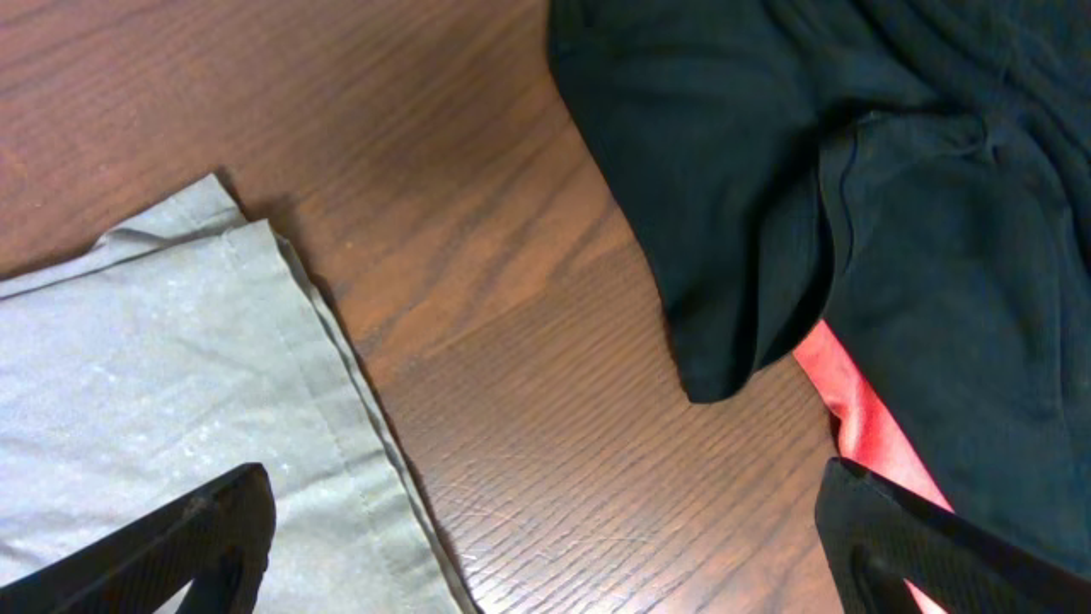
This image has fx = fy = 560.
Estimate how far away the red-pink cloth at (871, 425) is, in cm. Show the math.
Physical size ≈ 2.7 cm
Opposite edges: (839, 446), (889, 414)
Apparent size = sqrt((889 - 839)^2 + (446 - 414)^2) = 59 px
Distance from the camera = focal length * physical size / apparent size = 560 * 2.7 / 59 = 25.6 cm
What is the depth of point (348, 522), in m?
0.232
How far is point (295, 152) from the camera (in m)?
0.243
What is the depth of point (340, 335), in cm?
23.8
